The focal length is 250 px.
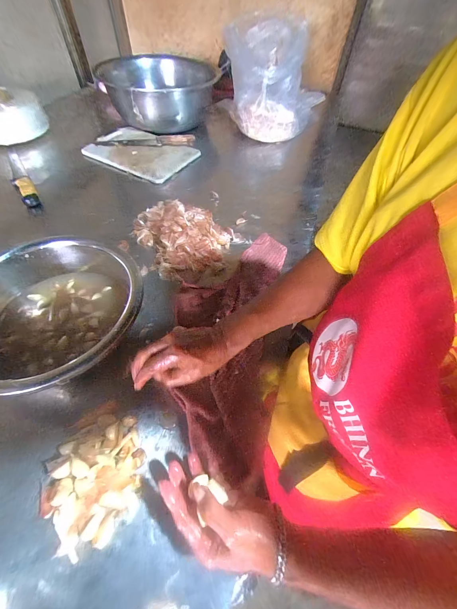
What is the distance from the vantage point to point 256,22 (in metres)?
0.974

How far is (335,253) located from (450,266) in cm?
18.1

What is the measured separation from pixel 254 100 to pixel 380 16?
1.763m

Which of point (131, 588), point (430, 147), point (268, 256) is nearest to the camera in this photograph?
point (430, 147)

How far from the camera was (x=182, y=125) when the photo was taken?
95.2 cm

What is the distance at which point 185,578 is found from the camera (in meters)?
0.302

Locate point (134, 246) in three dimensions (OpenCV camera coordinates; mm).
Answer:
(-229, -142, 618)

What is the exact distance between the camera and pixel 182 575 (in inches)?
11.95

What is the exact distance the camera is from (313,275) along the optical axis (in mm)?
389

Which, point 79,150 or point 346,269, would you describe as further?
point 79,150

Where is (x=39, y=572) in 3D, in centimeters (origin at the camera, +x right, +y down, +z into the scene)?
(-22.1, 31.4, 29.8)

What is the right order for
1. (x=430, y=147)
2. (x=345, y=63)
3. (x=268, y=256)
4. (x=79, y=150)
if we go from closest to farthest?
(x=430, y=147), (x=268, y=256), (x=79, y=150), (x=345, y=63)

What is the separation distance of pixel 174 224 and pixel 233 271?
0.182 m

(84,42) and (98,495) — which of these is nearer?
(98,495)

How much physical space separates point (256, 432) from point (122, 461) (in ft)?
0.637

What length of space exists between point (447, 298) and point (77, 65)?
175.4 centimetres

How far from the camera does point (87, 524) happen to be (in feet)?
1.024

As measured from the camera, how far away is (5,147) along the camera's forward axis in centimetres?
83.2

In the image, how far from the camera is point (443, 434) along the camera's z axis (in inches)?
7.32

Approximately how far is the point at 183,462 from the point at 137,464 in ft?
0.207

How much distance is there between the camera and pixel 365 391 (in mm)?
239

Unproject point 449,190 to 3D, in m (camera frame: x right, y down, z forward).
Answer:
(0.154, -0.079, 0.177)

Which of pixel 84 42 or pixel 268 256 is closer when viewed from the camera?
pixel 268 256
